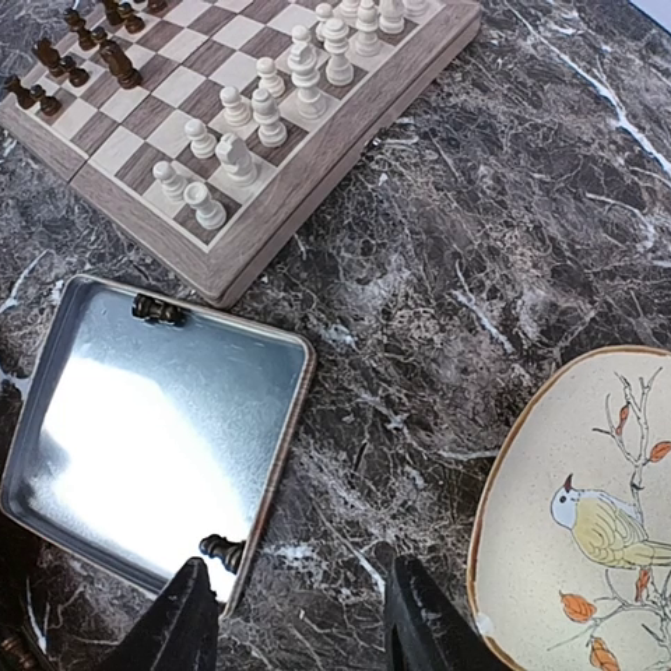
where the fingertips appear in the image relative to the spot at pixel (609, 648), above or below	above
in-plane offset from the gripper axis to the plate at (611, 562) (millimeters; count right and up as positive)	(+174, -116)
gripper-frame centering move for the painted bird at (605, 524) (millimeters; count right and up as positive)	(+168, -98)
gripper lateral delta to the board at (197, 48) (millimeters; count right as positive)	-75
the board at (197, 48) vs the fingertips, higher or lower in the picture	higher
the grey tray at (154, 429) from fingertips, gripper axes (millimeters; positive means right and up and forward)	(-86, -78, +157)
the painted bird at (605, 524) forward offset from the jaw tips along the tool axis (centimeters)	9
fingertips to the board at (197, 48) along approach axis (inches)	12
